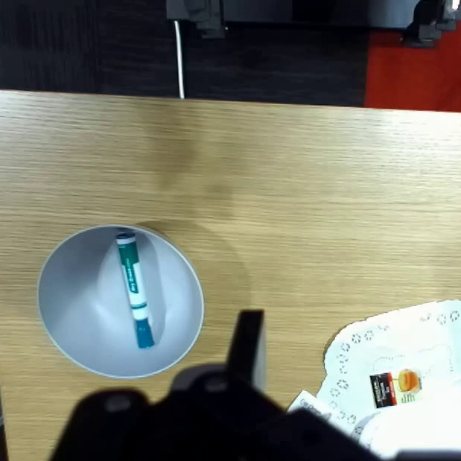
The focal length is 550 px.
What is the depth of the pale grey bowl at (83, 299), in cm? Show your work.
True span ≈ 17.0 cm
Edge pixels: (38, 301), (203, 301)
Span in the image = 203 - 38 = 165 px
Distance from the camera = focal length · true span / span in the image = 550 · 17.0 / 165 = 56.7 cm
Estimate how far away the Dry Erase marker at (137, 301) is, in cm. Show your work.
True span ≈ 13.4 cm
Edge pixels: (124, 232), (146, 347)
Span in the image = √((146 - 124)² + (347 - 232)²) = 117 px
Distance from the camera = focal length · true span / span in the image = 550 · 13.4 / 117 = 63.0 cm
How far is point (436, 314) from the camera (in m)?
0.654
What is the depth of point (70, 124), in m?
0.579
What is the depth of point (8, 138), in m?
0.580
